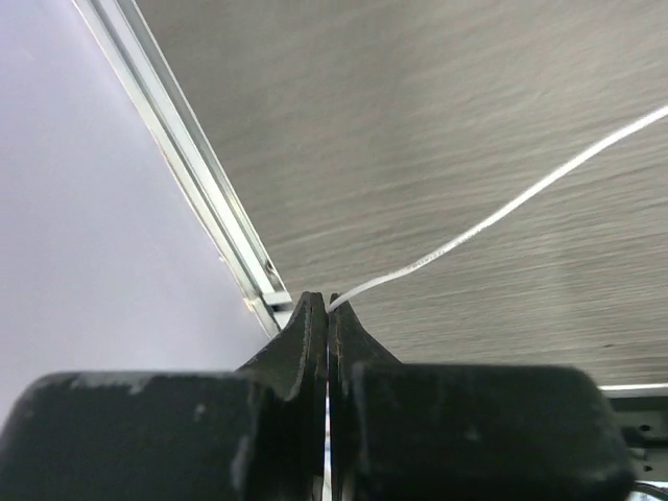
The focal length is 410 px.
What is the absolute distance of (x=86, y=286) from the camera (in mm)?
216

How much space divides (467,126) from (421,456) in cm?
17.4

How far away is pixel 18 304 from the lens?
0.185 m

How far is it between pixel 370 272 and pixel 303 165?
0.239 feet

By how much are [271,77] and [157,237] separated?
134 mm

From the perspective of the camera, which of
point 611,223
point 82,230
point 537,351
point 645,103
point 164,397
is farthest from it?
point 537,351

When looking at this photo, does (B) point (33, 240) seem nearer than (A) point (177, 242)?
Yes

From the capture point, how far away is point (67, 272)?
20.8 cm

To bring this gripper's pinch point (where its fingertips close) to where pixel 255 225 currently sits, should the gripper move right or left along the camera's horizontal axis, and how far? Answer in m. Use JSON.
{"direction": "left", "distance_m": 0.043}

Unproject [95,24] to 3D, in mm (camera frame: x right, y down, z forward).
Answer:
(-134, -128, 227)

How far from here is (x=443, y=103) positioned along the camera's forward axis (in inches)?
7.01

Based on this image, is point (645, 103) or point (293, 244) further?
point (293, 244)

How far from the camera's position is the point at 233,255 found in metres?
0.315

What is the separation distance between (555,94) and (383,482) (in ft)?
0.589

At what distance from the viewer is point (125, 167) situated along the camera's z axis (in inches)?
9.79

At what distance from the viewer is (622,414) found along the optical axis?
0.246 meters

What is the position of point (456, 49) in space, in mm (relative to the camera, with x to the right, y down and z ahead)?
(49, -83, 165)

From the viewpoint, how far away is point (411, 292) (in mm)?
239

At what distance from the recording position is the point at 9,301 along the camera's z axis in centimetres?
18.2

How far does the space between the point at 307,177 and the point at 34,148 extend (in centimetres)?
13.6

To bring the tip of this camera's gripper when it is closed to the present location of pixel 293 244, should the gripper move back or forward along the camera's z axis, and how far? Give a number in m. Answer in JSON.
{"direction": "forward", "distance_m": 0.092}

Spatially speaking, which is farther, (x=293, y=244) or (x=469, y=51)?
(x=293, y=244)

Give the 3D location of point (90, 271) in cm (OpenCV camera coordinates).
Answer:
(-13.2, 1.0, 21.9)

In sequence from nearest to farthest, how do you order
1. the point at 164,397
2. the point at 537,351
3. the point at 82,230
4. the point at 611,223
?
the point at 164,397 < the point at 611,223 < the point at 82,230 < the point at 537,351

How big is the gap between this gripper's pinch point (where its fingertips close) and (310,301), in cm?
1.8

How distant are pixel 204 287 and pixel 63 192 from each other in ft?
0.371

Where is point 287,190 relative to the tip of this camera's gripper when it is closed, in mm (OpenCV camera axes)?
(-22, -52, 73)
